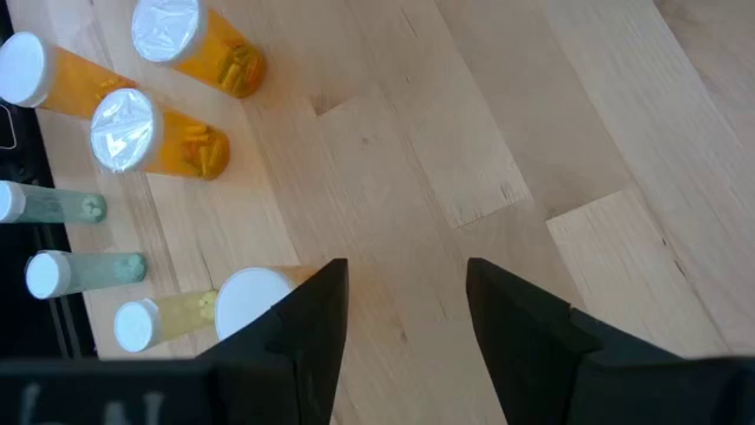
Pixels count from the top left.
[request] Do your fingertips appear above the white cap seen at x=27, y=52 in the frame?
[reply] No.
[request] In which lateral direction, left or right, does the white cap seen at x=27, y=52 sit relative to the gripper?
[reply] Easy: left.
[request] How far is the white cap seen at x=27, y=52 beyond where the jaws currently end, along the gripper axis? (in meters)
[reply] Roughly 0.152m.
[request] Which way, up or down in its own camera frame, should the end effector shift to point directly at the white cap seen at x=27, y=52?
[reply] Move the hand up.
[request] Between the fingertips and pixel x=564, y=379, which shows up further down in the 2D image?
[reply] Pixel x=564, y=379 is further down in the 2D image.
